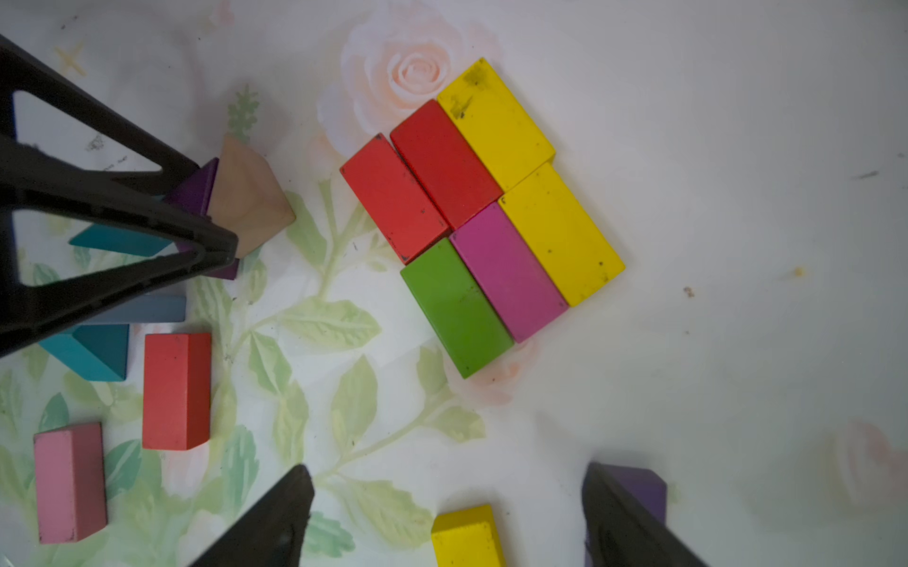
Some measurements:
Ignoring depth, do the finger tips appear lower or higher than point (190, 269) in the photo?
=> lower
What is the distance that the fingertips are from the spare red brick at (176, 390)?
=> 17.1 centimeters
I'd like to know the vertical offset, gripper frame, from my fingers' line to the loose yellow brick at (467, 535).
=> down: 7.4 centimeters
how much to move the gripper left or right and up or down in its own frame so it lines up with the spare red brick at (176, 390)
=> left: 15.1 centimeters, down: 3.5 centimeters
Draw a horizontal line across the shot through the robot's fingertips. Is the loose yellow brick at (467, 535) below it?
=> yes
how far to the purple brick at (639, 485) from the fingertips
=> 10.0 centimeters
